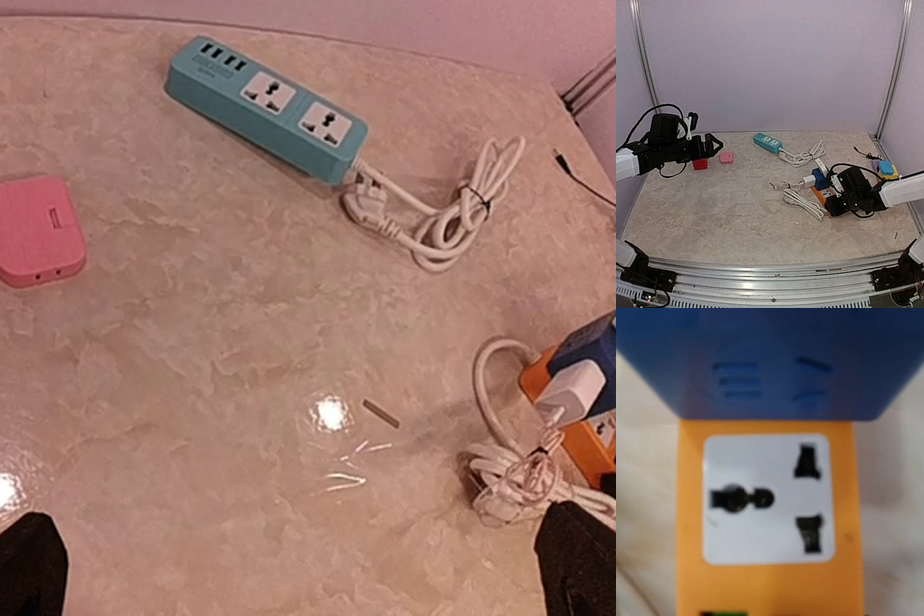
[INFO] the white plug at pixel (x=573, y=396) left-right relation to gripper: Right.
